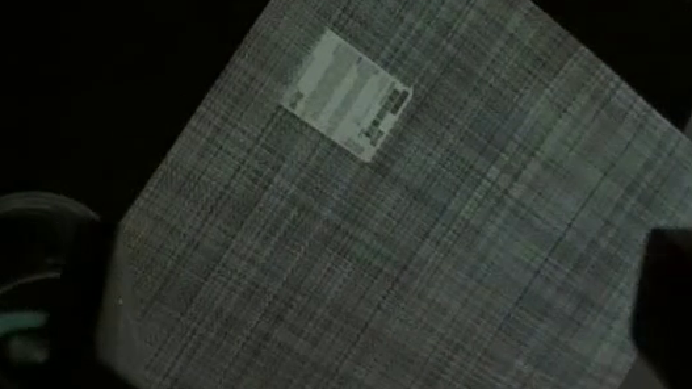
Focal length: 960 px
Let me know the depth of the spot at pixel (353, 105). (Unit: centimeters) 49.9
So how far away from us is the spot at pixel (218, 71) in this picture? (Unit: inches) 18.3
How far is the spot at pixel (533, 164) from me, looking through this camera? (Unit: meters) 0.552
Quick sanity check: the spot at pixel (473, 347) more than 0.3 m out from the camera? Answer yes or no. yes
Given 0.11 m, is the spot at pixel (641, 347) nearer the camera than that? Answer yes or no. no
